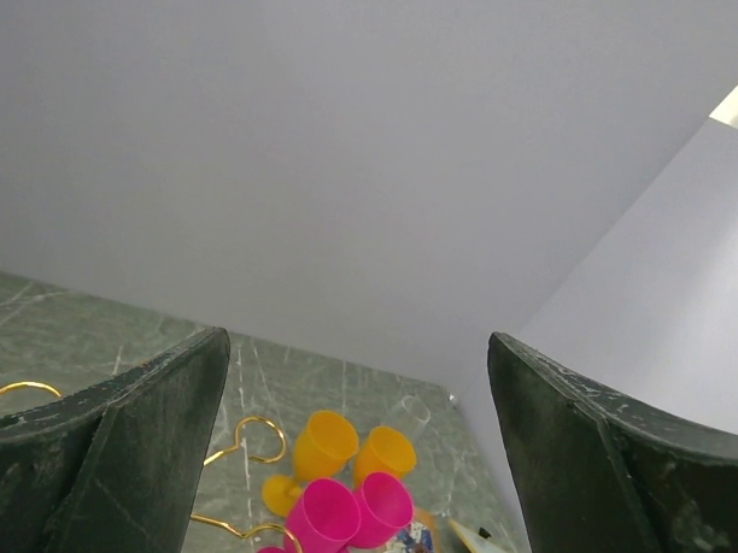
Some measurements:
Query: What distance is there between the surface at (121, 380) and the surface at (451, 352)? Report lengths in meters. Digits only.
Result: 1.157
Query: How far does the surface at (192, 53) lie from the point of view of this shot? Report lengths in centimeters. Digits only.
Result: 69.0
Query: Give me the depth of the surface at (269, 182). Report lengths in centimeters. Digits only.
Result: 83.4
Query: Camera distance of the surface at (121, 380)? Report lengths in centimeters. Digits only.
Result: 10.2
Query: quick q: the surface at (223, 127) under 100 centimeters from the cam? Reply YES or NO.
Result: YES
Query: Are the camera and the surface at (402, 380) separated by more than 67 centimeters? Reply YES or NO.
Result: YES
